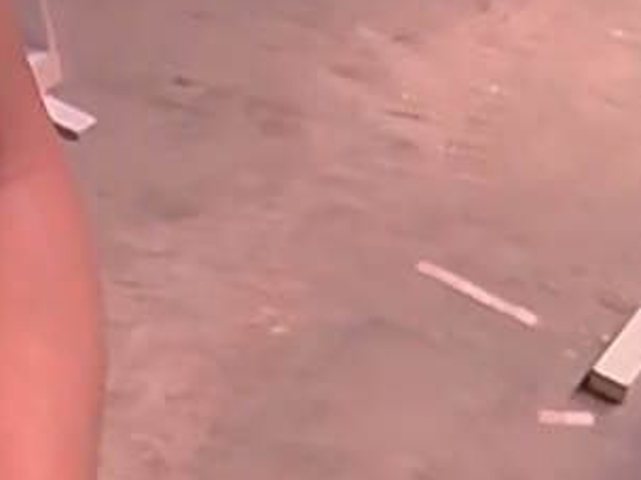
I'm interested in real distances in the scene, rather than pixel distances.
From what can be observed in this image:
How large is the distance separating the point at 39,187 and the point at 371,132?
1.802m

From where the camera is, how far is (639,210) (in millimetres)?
2023

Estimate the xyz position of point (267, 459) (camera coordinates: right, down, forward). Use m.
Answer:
(-0.070, 0.293, 1.659)

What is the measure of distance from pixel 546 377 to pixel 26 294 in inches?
56.83

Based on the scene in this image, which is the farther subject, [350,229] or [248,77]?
[248,77]

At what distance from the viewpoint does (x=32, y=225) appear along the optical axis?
0.363 m

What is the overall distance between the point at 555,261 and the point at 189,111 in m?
0.715

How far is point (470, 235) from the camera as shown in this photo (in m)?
1.946

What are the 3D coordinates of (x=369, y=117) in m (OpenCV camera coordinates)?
(0.085, -0.215, 2.187)

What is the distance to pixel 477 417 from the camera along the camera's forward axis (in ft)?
5.606

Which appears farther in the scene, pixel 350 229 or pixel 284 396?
pixel 350 229

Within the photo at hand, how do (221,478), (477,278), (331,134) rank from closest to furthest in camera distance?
(221,478) → (477,278) → (331,134)

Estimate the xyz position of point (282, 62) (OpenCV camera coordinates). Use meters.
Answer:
(-0.069, -0.323, 2.267)

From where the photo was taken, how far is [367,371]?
177.6cm

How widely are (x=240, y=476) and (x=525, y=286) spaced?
1.707ft

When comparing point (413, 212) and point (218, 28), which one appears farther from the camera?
point (218, 28)

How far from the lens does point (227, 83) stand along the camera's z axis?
221.8 cm

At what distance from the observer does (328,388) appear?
5.739 ft

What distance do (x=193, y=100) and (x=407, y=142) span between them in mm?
391

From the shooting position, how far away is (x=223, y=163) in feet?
6.908

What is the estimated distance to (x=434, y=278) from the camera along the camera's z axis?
1892 mm

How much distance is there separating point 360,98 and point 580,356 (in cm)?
72.8

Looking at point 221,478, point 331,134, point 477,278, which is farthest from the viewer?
point 331,134
